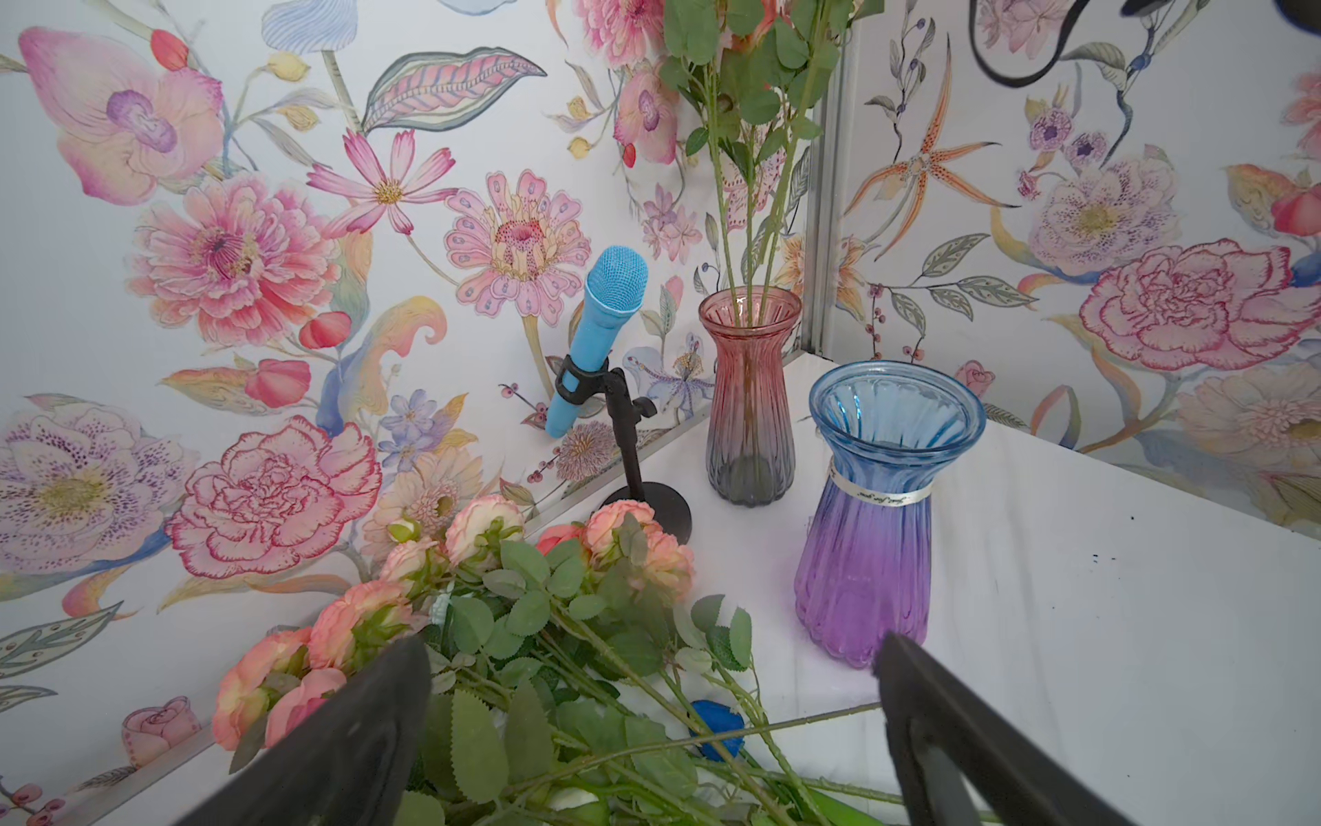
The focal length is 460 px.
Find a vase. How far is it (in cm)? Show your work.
Position in the image: (901, 420)
Opposite edges: (828, 653), (910, 364)
Span in the image = sqrt((910 - 828)^2 + (653 - 364)^2) = 300 px
Actual span: about 22.6 cm
Depth = focal length * actual span / span in the image = 460 * 22.6 / 300 = 34.7 cm
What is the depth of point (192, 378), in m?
0.34
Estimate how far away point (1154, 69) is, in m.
0.43
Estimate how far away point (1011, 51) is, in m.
0.50
